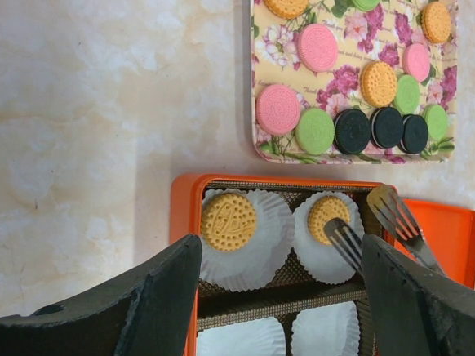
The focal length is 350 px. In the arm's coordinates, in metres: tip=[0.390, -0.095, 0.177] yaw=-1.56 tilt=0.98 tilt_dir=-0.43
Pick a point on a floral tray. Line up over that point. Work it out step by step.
Floral tray: pixel (374, 33)
Spot straight below the gripper: (194, 221)
Gap right in the picture ≈ 0.213 m
Gap up in the picture ≈ 0.192 m
Picture right, in the arm's axes = (cos(yaw), sin(yaw)) = (cos(-1.56), sin(-1.56)) = (0.011, -1.000)
Picture up, in the arm's axes = (-sin(yaw), cos(yaw)) = (1.000, 0.011)
Move = gap right * picture right + gap up * picture up = 0.213 * (0.011, -1.000) + 0.192 * (1.000, 0.011) = (0.194, -0.211) m
New position = tip + move = (0.390, -0.095) + (0.194, -0.211) = (0.584, -0.306) m
Length of the move = sqrt(0.194^2 + (-0.211)^2) = 0.287 m
Lined up to begin with (within 0.02 m)? 0.287 >= 0.02, so no
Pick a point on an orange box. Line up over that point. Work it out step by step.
Orange box: pixel (455, 242)
Spot straight below the gripper: (194, 221)
Gap right in the picture ≈ 0.402 m
Gap up in the picture ≈ -0.054 m
Picture right, in the arm's axes = (cos(yaw), sin(yaw)) = (cos(-1.56), sin(-1.56)) = (0.011, -1.000)
Picture up, in the arm's axes = (-sin(yaw), cos(yaw)) = (1.000, 0.011)
Move = gap right * picture right + gap up * picture up = 0.402 * (0.011, -1.000) + (-0.054) * (1.000, 0.011) = (-0.050, -0.403) m
New position = tip + move = (0.390, -0.095) + (-0.050, -0.403) = (0.340, -0.498) m
Length of the move = sqrt((-0.050)^2 + (-0.403)^2) = 0.406 m
Lined up to begin with (within 0.02 m)? 0.406 >= 0.02, so no
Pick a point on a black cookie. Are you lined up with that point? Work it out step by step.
Black cookie: pixel (352, 124)
Spot straight below the gripper: (194, 221)
Gap right in the picture ≈ 0.175 m
Gap up in the picture ≈ 0.088 m
Picture right, in the arm's axes = (cos(yaw), sin(yaw)) = (cos(-1.56), sin(-1.56)) = (0.011, -1.000)
Picture up, in the arm's axes = (-sin(yaw), cos(yaw)) = (1.000, 0.011)
Move = gap right * picture right + gap up * picture up = 0.175 * (0.011, -1.000) + 0.088 * (1.000, 0.011) = (0.090, -0.174) m
New position = tip + move = (0.390, -0.095) + (0.090, -0.174) = (0.480, -0.269) m
Length of the move = sqrt(0.090^2 + (-0.174)^2) = 0.196 m
Lined up (within 0.02 m)? 0.196 >= 0.02, so no
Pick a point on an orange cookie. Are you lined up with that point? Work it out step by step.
Orange cookie: pixel (379, 77)
Spot straight below the gripper: (194, 221)
Gap right in the picture ≈ 0.211 m
Gap up in the picture ≈ 0.140 m
Picture right, in the arm's axes = (cos(yaw), sin(yaw)) = (cos(-1.56), sin(-1.56)) = (0.011, -1.000)
Picture up, in the arm's axes = (-sin(yaw), cos(yaw)) = (1.000, 0.011)
Move = gap right * picture right + gap up * picture up = 0.211 * (0.011, -1.000) + 0.140 * (1.000, 0.011) = (0.142, -0.209) m
New position = tip + move = (0.390, -0.095) + (0.142, -0.209) = (0.532, -0.304) m
Length of the move = sqrt(0.142^2 + (-0.209)^2) = 0.253 m
Lined up (within 0.02 m)? 0.253 >= 0.02, so no
